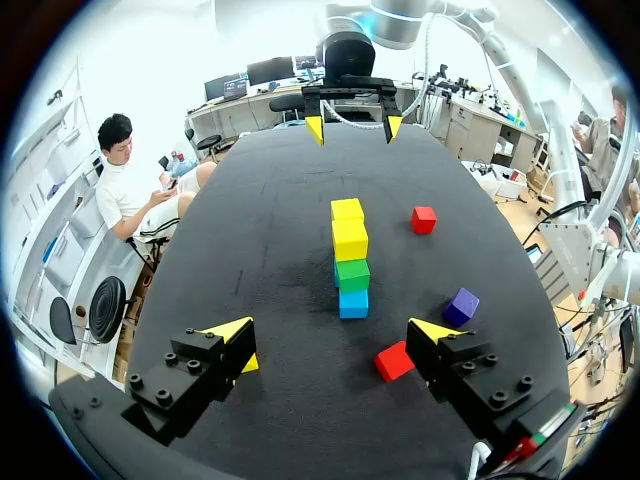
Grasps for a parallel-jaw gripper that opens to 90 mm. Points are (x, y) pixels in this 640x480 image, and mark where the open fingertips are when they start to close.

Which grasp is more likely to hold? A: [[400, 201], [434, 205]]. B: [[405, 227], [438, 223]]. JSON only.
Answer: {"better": "B", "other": "misses"}

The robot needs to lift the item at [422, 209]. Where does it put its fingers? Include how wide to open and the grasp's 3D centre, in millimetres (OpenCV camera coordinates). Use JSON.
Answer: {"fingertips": [[406, 223], [436, 225]], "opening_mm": 53, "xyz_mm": [147, -33, 312]}

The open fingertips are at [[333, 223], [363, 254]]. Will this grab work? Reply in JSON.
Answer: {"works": false, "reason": "too_narrow"}

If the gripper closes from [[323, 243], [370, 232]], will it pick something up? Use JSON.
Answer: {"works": true}

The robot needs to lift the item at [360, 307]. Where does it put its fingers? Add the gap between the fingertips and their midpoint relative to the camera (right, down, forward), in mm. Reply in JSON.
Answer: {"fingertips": [[324, 256], [374, 251]], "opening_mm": 53, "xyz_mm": [21, 10, 217]}

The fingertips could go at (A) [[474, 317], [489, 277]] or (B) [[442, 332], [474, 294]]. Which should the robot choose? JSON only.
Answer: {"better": "B", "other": "finger_hits_object"}

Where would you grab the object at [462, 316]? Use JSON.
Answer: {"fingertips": [[444, 334], [469, 290]]}

